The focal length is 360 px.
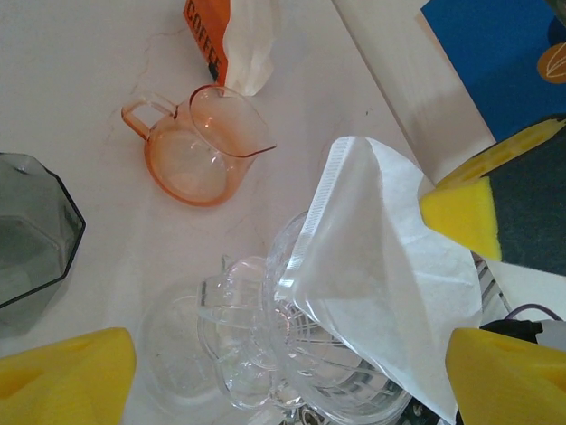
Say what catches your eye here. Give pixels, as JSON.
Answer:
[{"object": "clear glass dripper", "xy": [267, 359]}]

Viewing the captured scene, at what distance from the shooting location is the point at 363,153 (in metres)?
0.154

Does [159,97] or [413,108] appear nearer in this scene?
[159,97]

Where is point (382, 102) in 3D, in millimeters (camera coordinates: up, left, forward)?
(221, -201, 711)

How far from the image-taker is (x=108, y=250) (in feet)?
0.965

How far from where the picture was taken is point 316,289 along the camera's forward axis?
6.46 inches

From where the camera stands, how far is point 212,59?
0.435 meters

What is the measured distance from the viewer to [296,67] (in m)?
0.572

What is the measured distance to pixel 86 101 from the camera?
0.333 m

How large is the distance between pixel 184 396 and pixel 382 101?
62.9cm

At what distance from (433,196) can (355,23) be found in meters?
0.741

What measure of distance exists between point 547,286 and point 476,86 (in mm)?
400

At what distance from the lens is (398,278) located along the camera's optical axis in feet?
0.524

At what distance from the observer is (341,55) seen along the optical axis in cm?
68.3

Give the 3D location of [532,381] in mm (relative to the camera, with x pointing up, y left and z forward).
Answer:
(-31, -45, 64)

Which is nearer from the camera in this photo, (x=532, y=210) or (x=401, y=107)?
(x=532, y=210)

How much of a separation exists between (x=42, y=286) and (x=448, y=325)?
0.655 ft
